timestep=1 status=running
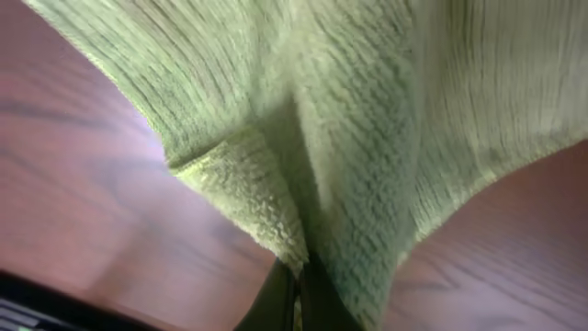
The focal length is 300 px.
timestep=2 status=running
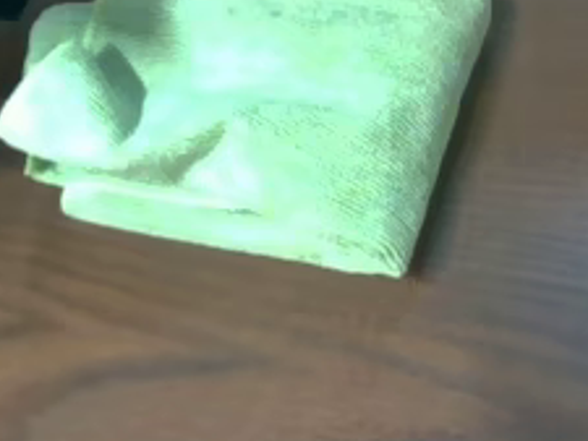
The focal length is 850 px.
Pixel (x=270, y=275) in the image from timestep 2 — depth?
Approx. 30.3 centimetres
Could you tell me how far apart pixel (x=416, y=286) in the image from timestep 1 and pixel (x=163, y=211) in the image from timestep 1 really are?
Approx. 20.8 centimetres
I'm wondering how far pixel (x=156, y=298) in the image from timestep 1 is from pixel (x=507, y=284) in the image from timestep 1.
Approx. 29.6 centimetres
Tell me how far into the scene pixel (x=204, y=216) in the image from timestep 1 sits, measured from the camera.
Approx. 22.5 centimetres
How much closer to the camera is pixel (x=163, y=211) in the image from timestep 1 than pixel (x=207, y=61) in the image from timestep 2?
7.2 centimetres
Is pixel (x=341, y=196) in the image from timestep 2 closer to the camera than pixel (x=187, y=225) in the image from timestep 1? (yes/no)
No
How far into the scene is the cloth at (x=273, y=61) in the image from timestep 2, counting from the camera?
Approx. 29.1 centimetres
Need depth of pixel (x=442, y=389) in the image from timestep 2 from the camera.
Approx. 26.4 centimetres
